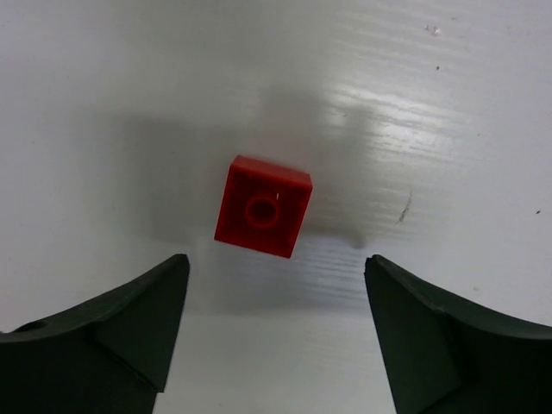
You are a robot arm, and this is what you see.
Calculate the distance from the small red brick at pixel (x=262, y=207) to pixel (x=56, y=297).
0.124 m.
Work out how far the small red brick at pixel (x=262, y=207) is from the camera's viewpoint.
0.132 m.
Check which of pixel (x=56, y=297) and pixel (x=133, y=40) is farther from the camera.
Pixel (x=56, y=297).
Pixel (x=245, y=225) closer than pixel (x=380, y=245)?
Yep.
